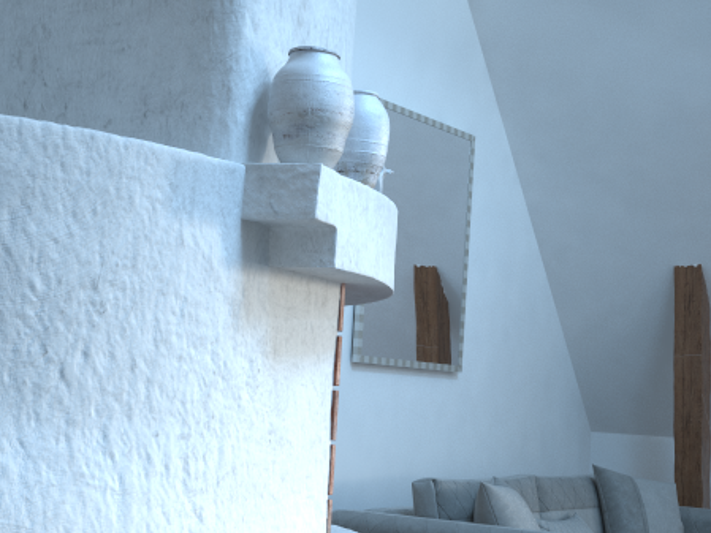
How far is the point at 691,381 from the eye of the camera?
24.3 feet

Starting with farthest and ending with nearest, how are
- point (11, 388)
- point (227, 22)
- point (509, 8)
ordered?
point (509, 8) → point (227, 22) → point (11, 388)

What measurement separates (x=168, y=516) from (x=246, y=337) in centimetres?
49

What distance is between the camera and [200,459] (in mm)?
3094

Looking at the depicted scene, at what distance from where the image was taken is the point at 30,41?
11.8ft

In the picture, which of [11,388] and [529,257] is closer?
[11,388]

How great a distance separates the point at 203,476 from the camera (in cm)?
310

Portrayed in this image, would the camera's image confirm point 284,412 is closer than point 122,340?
No

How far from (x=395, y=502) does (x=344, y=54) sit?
313 centimetres

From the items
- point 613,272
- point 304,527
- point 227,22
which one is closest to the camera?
point 227,22

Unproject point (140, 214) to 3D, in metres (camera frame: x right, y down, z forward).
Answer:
(-0.46, -0.11, 3.00)

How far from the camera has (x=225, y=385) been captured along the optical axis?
126 inches

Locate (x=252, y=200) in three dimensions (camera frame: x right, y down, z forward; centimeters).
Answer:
(-24, -15, 324)

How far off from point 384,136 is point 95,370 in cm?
102

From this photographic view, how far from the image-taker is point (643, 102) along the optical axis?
6.95 meters

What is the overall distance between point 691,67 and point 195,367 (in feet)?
14.0

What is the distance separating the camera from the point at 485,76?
23.8ft

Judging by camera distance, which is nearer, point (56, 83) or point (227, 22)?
point (227, 22)

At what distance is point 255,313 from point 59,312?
0.57 m

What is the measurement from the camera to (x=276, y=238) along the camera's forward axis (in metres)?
3.34

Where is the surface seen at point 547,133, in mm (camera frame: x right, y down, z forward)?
(989, -683, 7316)

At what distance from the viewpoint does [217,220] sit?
3.18 meters

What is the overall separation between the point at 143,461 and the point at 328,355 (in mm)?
812
